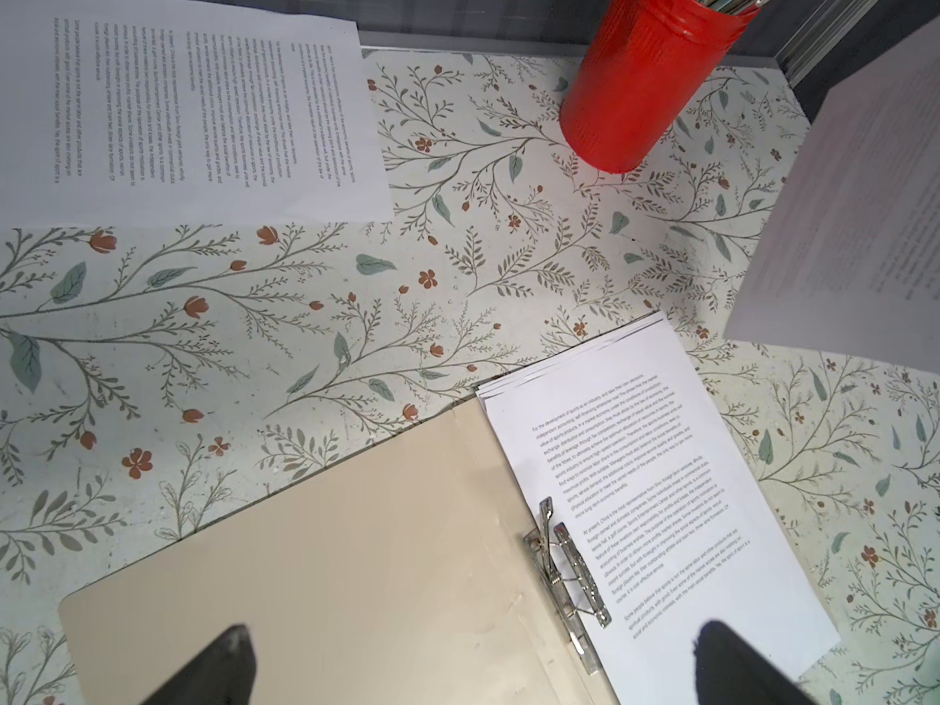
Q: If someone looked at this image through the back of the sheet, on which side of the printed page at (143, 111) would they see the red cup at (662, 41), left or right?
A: Left
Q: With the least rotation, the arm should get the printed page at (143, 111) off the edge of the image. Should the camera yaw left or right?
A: Right
